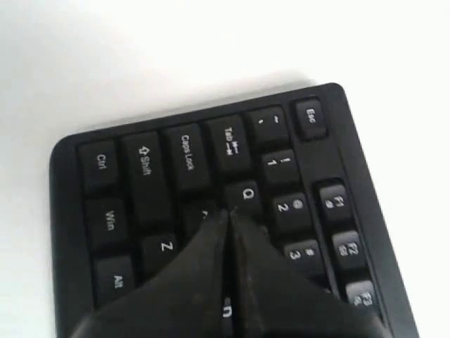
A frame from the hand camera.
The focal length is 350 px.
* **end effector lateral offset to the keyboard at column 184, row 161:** Left 0.7 in
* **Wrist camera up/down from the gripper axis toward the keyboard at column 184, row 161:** Up
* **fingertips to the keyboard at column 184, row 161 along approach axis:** 1.6 in
